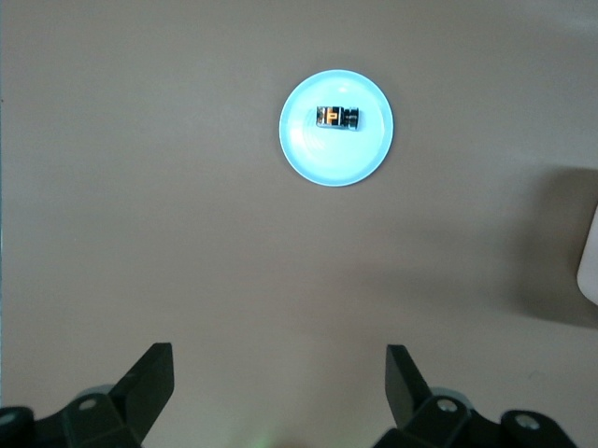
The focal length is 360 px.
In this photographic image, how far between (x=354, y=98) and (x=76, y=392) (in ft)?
2.67

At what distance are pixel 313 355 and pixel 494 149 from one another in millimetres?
476

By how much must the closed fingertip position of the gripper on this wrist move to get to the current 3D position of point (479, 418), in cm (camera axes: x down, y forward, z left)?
(-0.5, -5.7, -6.3)

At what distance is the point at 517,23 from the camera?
21.63 inches

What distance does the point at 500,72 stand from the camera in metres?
0.56

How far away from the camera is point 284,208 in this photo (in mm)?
640

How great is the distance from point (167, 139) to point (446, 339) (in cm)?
61.2

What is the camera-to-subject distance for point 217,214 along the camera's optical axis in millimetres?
657

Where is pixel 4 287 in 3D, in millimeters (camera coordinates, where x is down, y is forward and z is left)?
(123, 739, 613)

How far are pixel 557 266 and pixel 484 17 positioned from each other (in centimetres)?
41.8

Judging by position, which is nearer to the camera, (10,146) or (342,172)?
(342,172)

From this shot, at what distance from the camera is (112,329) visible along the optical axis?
0.72m

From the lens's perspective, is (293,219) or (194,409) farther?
(194,409)

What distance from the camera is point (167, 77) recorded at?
628mm

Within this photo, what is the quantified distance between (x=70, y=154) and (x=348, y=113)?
51.9 cm

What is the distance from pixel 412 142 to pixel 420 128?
0.082ft

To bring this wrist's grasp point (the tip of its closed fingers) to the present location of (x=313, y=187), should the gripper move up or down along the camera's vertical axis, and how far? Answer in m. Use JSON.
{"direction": "up", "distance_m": 0.133}

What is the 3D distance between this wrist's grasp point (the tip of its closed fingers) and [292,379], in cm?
57.4

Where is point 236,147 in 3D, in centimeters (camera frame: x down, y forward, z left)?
(-14.0, 63.3, 11.4)

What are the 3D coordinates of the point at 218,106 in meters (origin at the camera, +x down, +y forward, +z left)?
(-0.210, 0.626, 0.145)

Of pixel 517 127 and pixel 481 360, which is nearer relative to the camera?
pixel 517 127

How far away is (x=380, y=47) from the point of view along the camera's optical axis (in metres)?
0.58

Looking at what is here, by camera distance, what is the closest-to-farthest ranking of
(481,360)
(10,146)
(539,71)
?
(539,71)
(481,360)
(10,146)

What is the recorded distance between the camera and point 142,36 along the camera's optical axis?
0.62 meters

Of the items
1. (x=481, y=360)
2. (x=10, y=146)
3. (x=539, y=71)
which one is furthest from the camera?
(x=10, y=146)

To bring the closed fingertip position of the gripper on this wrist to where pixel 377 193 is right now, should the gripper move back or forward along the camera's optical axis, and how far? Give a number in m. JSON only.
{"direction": "forward", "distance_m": 0.452}

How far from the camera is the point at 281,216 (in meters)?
0.64
